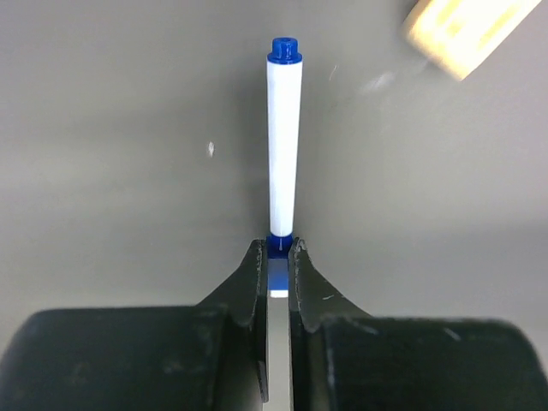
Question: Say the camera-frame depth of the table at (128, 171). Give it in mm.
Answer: ~142 millimeters

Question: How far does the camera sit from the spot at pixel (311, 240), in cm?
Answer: ~15.4 centimeters

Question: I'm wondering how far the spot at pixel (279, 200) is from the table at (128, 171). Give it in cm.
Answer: ~6.9 centimeters

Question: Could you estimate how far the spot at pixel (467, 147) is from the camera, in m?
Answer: ~0.120 meters

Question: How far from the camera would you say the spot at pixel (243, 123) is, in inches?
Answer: ~4.9 inches

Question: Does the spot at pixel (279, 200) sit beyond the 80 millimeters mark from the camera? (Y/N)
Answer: Y

